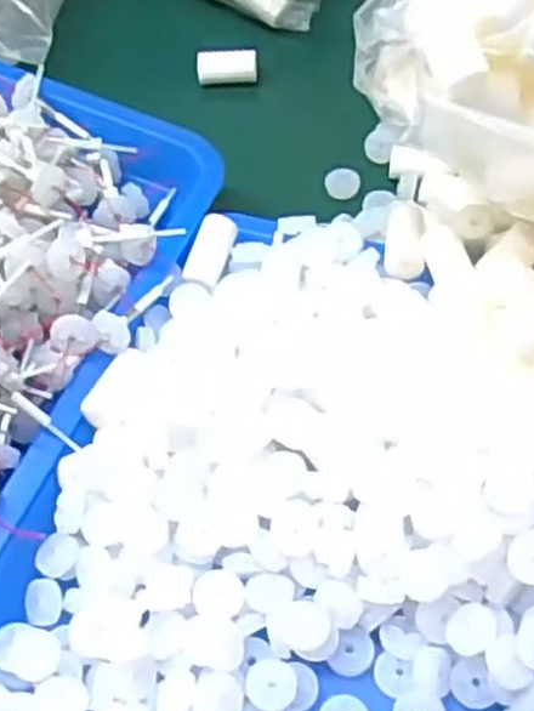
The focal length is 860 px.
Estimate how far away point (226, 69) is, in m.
0.59
